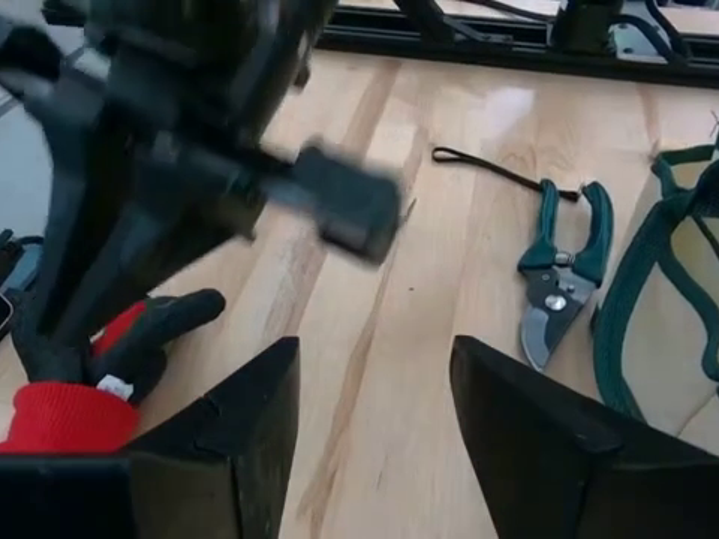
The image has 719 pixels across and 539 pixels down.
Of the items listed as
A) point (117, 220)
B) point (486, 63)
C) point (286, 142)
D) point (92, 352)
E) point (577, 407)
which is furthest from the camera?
point (486, 63)

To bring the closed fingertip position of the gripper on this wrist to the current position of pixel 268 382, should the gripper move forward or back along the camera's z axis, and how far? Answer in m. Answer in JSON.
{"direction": "back", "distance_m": 0.030}

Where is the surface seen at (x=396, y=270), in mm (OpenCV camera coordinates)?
(24, 1, 339)

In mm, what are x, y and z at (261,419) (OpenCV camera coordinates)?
(-14, 22, 69)

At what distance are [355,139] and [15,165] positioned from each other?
5.323ft

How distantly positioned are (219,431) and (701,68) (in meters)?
0.578

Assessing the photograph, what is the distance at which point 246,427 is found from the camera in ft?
0.210

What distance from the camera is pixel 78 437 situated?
0.208m

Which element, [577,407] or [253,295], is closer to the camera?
[577,407]

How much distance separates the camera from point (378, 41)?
0.533 m

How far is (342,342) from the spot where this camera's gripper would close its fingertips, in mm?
194

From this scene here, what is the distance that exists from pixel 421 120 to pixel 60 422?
37.8 cm

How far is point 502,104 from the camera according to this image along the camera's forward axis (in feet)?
1.559

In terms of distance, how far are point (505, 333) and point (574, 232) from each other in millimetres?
108

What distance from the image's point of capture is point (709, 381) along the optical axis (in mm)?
192

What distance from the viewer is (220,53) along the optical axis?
14.9 centimetres

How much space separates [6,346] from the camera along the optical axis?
293 mm

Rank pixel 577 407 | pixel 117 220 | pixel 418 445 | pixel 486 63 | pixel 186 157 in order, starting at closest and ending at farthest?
pixel 577 407 < pixel 186 157 < pixel 117 220 < pixel 418 445 < pixel 486 63

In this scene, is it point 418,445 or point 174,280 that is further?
point 174,280

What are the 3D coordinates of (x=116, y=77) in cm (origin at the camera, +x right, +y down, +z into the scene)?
(-8.1, -6.4, 15.4)

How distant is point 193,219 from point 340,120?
1.041ft

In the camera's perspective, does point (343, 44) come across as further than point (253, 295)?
Yes

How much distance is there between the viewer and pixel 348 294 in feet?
1.067

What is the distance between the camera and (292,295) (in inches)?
12.79

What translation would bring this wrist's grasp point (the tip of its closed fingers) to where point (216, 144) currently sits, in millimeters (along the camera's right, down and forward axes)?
(-50, -61, 48)

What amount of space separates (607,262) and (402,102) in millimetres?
250

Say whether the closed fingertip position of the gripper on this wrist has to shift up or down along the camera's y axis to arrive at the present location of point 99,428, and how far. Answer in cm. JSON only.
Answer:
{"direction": "down", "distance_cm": 5.5}
